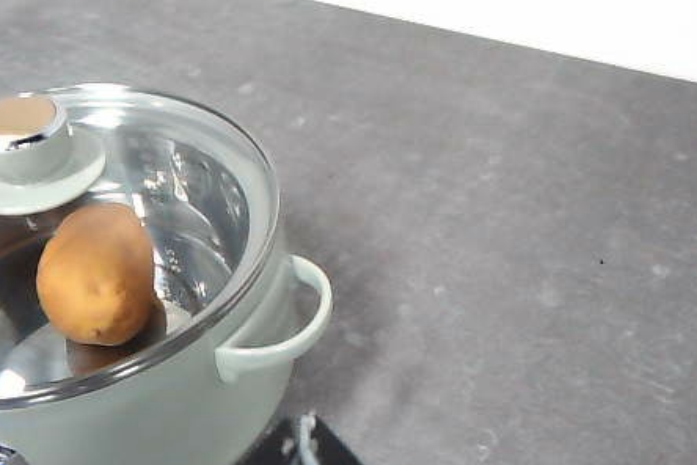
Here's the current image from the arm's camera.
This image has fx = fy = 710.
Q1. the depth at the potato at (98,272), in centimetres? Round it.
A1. The camera is 38 centimetres from the potato at (98,272).

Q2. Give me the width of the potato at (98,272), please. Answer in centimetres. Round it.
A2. The potato at (98,272): about 6 centimetres.

